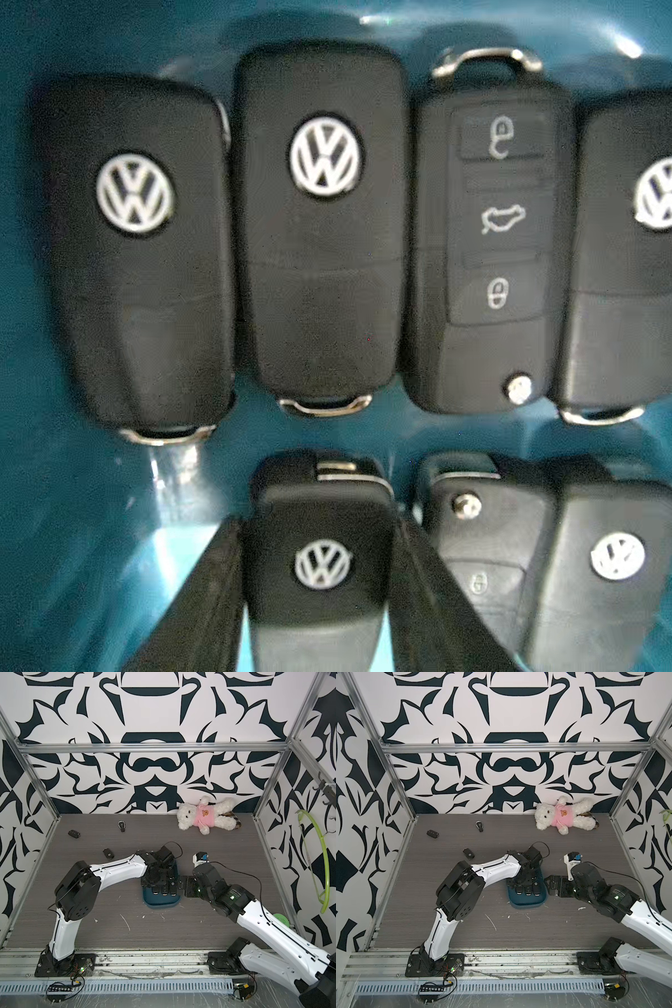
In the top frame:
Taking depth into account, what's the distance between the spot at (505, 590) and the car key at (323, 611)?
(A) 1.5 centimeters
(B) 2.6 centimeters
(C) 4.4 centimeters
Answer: C
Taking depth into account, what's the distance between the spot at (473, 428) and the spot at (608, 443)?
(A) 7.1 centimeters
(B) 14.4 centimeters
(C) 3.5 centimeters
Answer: C
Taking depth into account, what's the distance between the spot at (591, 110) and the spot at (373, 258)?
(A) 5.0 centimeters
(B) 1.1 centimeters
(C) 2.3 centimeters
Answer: A
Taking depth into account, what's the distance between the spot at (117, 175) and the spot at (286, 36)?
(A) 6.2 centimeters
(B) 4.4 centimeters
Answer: B
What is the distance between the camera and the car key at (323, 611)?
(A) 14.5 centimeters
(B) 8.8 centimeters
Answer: B
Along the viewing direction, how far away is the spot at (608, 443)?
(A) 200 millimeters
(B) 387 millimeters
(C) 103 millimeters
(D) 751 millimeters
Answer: C
